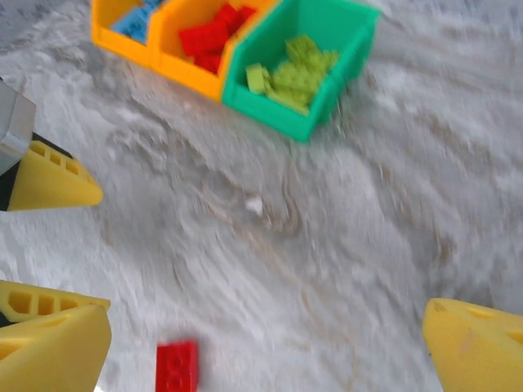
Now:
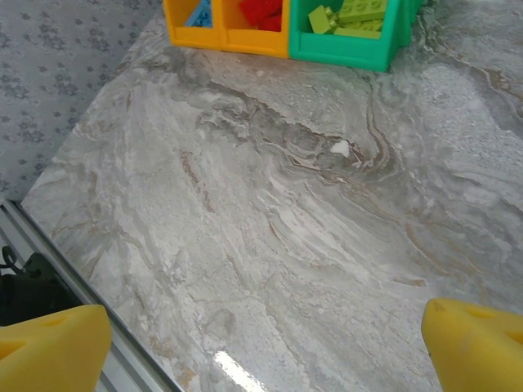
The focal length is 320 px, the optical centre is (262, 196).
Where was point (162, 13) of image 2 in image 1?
[85, 1]
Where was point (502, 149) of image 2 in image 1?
[384, 238]
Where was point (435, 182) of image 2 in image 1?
[330, 255]
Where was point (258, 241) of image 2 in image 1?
[158, 286]
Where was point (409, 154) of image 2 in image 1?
[313, 225]
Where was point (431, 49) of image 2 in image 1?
[343, 133]
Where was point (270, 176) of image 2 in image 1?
[182, 219]
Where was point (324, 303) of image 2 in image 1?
[217, 360]
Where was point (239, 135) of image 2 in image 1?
[154, 166]
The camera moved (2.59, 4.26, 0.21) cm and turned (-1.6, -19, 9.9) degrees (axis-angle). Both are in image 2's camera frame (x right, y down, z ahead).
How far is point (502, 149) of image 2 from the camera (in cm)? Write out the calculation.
Match in image 1: (384, 238)
Lens distortion: small
Corrected for the turn = (384, 238) rotated by (1.6, 19, -9.9) degrees = (535, 200)
Disparity in y = 200 - 149 = 51 px
Pixels from centre = 200 - 196 = 4 px
Depth = (focal length * move down - pixels from centre * move ahead) / disparity = (320 * 4.26 - 4 * 0.21) / 51 = (1363.2 - 0.84) / 51 = 1362.36 / 51 = 26.7 cm
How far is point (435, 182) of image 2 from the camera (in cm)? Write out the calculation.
Match in image 1: (330, 255)
Lens distortion: small
Corrected for the turn = (330, 255) rotated by (1.6, 19, -9.9) degrees = (463, 229)
Disparity in y = 229 - 182 = 47 px
Pixels from centre = 229 - 196 = 33 px
Depth = (focal length * move down - pixels from centre * move ahead) / disparity = (320 * 4.26 - 33 * 0.21) / 47 = (1363.2 - 6.93) / 47 = 1356.27 / 47 = 28.9 cm
